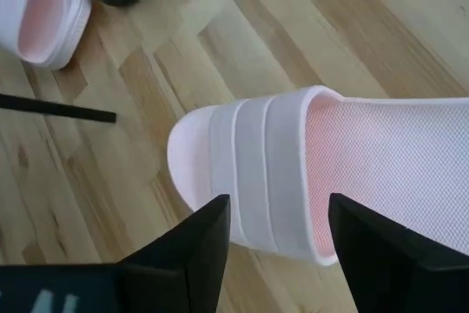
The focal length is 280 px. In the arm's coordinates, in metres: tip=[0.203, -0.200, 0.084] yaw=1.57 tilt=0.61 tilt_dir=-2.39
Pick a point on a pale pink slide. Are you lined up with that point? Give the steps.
Pale pink slide: pixel (423, 157)
Going straight down, the gripper lands at: (309, 199)
Offset right in the image ≈ 0.056 m
Offset up in the image ≈ 0.024 m
Image right, in the arm's axes = (cos(yaw), sin(yaw)) = (cos(1.57), sin(1.57)) = (0.001, 1.000)
Image up, in the arm's axes = (-sin(yaw), cos(yaw)) = (-1.000, 0.001)
Move = offset right × image right + offset up × image up = 0.056 × (0.001, 1.000) + 0.024 × (-1.000, 0.001) = (-0.024, 0.056) m
Target = tip + move = (0.203, -0.200) + (-0.024, 0.056) = (0.179, -0.144) m
Distance to move = √((-0.024)² + 0.056²) = 0.061 m
Lined up (within 0.02 m)? 0.061 ≥ 0.02, so no
